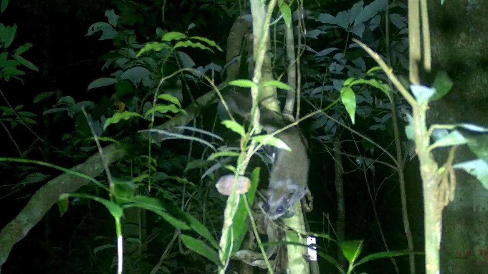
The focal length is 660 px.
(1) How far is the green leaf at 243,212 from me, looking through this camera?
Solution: approximately 1.37 m
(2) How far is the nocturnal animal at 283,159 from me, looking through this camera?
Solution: approximately 1.64 m
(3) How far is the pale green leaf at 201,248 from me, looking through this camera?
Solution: approximately 1.38 m
